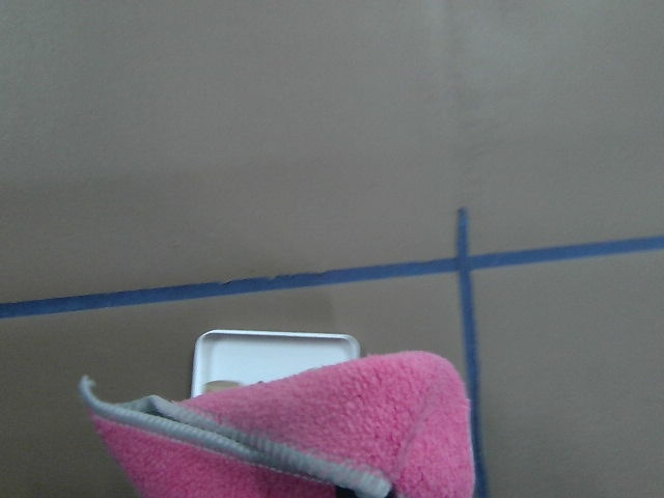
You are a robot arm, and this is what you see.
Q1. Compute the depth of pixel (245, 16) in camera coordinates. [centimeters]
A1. About 33.2cm.

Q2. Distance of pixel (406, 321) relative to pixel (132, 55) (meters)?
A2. roughly 0.260m

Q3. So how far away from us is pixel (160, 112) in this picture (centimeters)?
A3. About 32.7cm.

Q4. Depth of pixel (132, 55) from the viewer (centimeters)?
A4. I'd estimate 32.6cm.

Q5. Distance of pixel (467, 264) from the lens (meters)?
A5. I'd say 0.339m.

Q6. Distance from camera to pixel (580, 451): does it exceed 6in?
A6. yes

